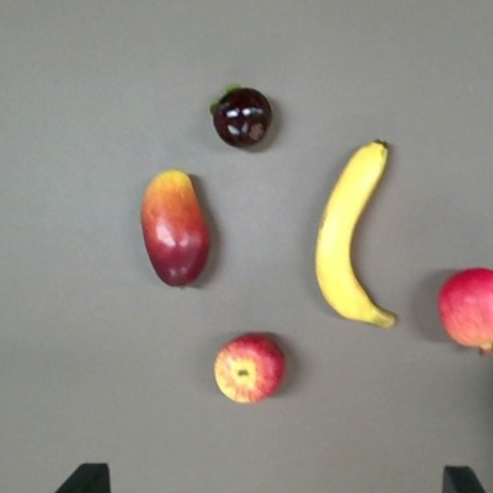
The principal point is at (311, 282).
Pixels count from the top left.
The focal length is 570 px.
Suppose the camera sits at the origin with axes x right, y down, z forward. Where, in inches, is the banana?
=> 1.8, -4.0, 22.3
Could you estimate the x, y, z coordinates of the small red apple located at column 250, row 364 relative to the camera? I'd like them in inches, and the axes are x right, y down, z forward.
=> -2.4, 3.2, 22.2
